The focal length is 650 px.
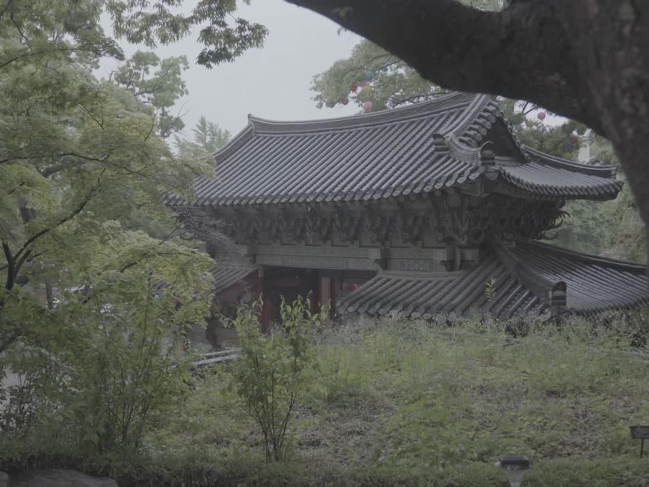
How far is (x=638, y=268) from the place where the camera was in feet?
39.4

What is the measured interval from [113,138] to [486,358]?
4921mm

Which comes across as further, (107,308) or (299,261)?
(299,261)

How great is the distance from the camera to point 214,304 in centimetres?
1307

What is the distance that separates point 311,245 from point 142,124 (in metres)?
7.02

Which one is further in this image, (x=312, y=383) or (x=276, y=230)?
(x=276, y=230)

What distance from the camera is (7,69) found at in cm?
553

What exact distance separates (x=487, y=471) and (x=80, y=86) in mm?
4476

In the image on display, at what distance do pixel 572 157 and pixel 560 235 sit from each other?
40.9ft

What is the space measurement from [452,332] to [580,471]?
431cm

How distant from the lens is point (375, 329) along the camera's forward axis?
9.69m

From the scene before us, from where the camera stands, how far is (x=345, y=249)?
1214 cm

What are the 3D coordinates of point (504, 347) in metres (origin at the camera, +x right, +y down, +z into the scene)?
(2.24, 1.29, 8.18)

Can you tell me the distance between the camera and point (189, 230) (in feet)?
35.7

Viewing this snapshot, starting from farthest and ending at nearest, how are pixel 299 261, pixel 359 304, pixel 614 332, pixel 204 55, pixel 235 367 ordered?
pixel 299 261 → pixel 359 304 → pixel 614 332 → pixel 204 55 → pixel 235 367

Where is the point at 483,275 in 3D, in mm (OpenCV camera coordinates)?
(2482, 503, 10280)

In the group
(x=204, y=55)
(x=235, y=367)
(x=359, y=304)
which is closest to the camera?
(x=235, y=367)

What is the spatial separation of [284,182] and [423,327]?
16.5ft

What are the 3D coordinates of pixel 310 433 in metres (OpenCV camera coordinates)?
(-0.13, 1.72, 5.87)

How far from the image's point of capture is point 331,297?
45.5 ft

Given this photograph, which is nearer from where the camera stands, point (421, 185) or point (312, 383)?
point (312, 383)

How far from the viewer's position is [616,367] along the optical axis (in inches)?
283

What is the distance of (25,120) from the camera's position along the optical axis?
551 cm
